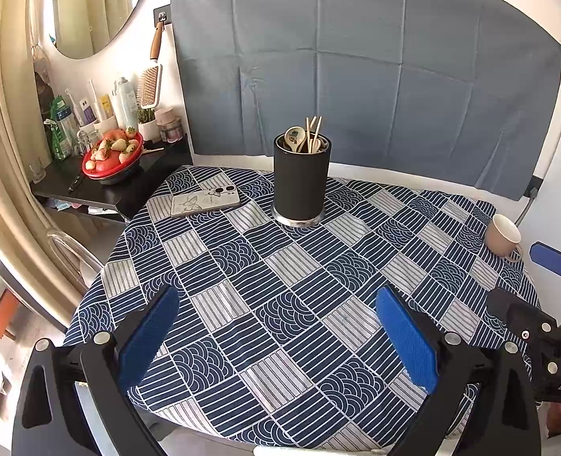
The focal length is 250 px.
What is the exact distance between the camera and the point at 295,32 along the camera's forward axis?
429mm

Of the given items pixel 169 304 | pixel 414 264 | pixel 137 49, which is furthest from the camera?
pixel 137 49

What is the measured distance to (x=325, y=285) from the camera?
1.302 ft

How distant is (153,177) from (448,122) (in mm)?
788

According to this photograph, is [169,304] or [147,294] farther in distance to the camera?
[147,294]

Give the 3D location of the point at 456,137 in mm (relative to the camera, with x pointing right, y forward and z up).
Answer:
(483, 509, 240)

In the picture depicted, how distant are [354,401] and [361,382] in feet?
0.10

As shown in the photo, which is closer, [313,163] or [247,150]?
[313,163]

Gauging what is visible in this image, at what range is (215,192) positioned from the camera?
559 mm

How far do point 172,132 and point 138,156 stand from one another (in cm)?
16.7

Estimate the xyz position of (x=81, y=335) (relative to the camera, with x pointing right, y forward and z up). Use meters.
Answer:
(-0.344, 0.289, -0.194)

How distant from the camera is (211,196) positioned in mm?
549

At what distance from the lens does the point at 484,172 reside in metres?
0.55

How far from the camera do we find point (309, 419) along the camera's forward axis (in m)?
0.24

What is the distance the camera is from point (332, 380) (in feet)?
0.93

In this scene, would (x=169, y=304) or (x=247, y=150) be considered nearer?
(x=169, y=304)

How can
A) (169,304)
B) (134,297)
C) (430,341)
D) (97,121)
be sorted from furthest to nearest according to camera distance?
(97,121)
(134,297)
(169,304)
(430,341)

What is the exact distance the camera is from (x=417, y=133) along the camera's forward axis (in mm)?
538

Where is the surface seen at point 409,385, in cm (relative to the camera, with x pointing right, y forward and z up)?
(18.7, 26.5, -22.9)

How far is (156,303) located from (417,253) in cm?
48.0

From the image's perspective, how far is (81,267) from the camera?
0.74m

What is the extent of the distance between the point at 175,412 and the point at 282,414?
144 millimetres

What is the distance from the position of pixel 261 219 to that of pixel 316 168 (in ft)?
0.53
